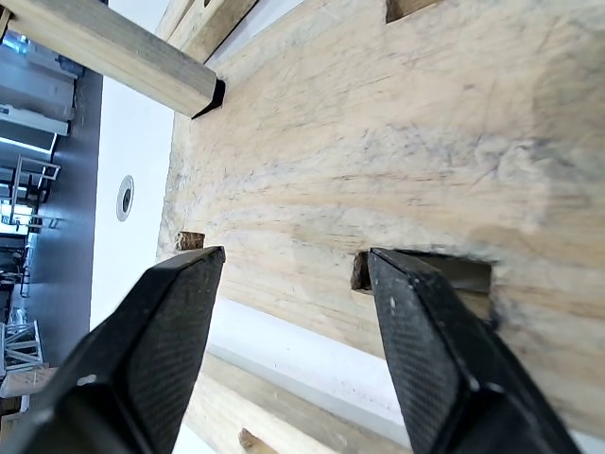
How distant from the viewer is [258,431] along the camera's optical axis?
0.393 ft

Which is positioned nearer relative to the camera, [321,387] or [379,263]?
[379,263]

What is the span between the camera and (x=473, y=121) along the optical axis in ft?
0.280

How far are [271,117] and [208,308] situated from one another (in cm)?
10.1

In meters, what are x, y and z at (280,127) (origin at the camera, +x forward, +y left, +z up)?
(0.140, 0.011, 0.056)

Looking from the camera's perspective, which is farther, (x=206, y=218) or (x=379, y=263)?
(x=206, y=218)

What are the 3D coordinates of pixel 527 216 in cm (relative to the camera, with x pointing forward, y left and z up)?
(7.6, -6.0, 0.7)

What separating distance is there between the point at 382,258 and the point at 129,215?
290 mm

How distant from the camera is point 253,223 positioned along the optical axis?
14.7 cm

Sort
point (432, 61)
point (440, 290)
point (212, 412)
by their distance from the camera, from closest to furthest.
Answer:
1. point (440, 290)
2. point (432, 61)
3. point (212, 412)

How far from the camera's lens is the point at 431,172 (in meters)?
0.092

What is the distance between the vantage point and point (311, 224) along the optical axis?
0.122 m

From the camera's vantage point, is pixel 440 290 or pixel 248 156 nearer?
pixel 440 290

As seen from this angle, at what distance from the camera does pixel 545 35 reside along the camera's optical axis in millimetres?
77

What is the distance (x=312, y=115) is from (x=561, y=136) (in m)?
0.086

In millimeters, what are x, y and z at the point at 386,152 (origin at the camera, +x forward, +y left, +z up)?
(102, -30, 32)

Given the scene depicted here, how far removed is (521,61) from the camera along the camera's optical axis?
8.0cm

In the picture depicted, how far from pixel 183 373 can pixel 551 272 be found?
3.80 inches

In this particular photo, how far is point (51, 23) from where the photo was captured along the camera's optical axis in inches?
5.48

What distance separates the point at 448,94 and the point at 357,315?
3.13 inches

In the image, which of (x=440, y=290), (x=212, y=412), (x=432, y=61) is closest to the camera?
(x=440, y=290)

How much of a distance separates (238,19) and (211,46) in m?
0.031

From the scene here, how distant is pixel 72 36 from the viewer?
146 millimetres
